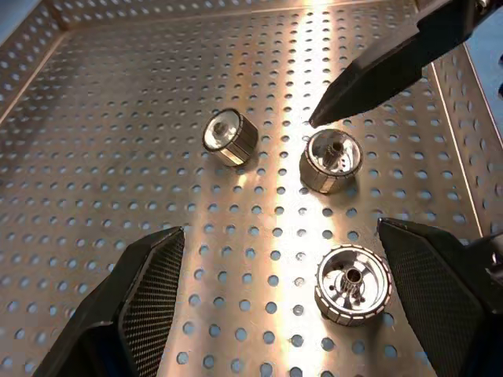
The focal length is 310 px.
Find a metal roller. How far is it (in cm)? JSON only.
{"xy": [229, 137], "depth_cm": 26.8}
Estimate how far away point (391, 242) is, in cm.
9.9
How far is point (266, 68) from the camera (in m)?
0.35
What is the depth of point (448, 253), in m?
0.07
